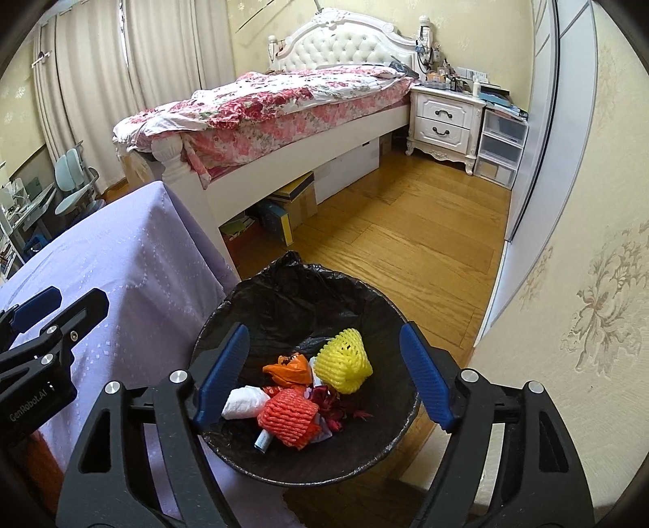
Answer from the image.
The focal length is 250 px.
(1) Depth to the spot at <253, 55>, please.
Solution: Roughly 2.4 meters
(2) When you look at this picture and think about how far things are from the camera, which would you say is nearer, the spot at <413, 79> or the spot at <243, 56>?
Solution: The spot at <413, 79>
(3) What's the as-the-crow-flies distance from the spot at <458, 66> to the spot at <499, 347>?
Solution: Roughly 2.1 meters
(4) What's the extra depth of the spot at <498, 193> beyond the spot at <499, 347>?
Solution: Roughly 0.9 meters
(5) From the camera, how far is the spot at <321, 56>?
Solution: Roughly 1.9 meters
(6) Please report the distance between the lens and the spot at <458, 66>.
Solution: Roughly 1.3 meters
